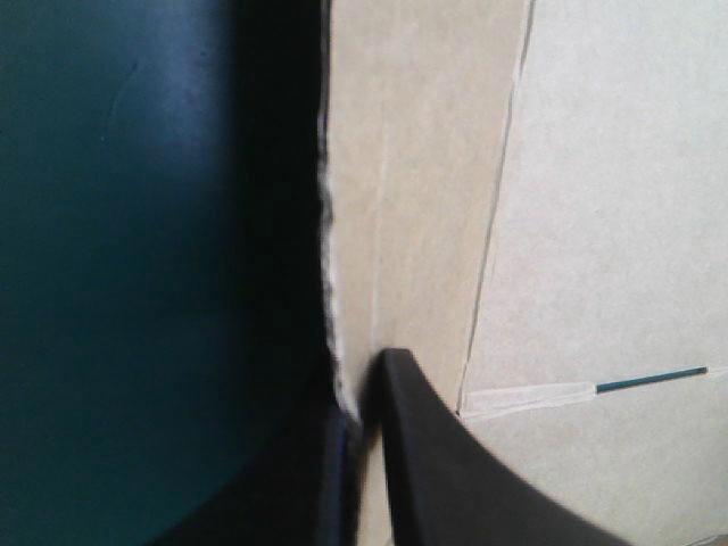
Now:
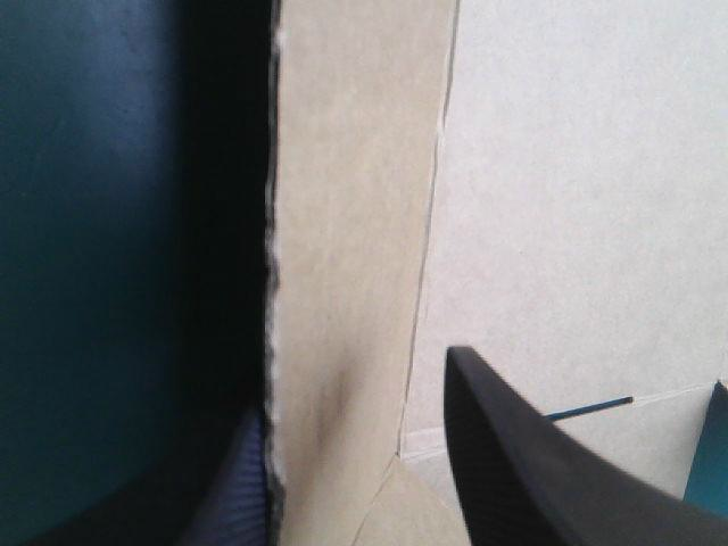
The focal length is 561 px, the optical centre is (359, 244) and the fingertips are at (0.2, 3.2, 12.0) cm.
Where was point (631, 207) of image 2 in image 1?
[719, 166]
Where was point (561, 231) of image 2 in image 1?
[641, 190]
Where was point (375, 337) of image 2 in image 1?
[432, 289]
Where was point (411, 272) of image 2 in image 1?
[476, 227]
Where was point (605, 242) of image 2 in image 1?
[688, 204]
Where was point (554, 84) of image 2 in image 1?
[643, 30]
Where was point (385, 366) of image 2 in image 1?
[443, 321]
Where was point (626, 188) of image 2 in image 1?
[714, 145]
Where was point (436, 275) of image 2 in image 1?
[504, 233]
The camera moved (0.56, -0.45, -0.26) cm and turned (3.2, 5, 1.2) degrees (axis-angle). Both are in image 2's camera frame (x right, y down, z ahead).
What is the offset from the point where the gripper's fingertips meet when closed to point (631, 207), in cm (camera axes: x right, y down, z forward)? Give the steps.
Match in image 1: (719, 166)
Lens distortion: small, but the parallax is too slight for a reliable depth
Depth ≈ 22.4 cm
Right of the camera = (x − centre x) × depth ÷ focal length = (631 − 359) × 22.4 ÷ 561 = 10.9 cm
Down from the camera = (y − centre y) × depth ÷ focal length = (207 − 244) × 22.4 ÷ 561 = -1.5 cm
Offset = (right, down, depth) − fingertips = (10.9, -1.5, 22.4) − (0.2, 3.2, 12.0) = (10.7, -4.7, 10.4) cm
If I closed now, would that point be between the fingertips? no
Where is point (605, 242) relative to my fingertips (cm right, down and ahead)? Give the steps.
Match in image 1: (688, 204)
Lens distortion: small, but the parallax is too slight for a reliable depth
Depth ≈ 22.3 cm
Right of the camera = (x − centre x) × depth ÷ focal length = (605 − 359) × 22.3 ÷ 561 = 9.8 cm
Down from the camera = (y − centre y) × depth ÷ focal length = (242 − 244) × 22.3 ÷ 561 = -0.1 cm
Offset = (right, down, depth) − fingertips = (9.8, -0.1, 22.3) − (0.2, 3.2, 12.0) = (9.6, -3.3, 10.3) cm
If I closed now, would that point be between the fingertips? no
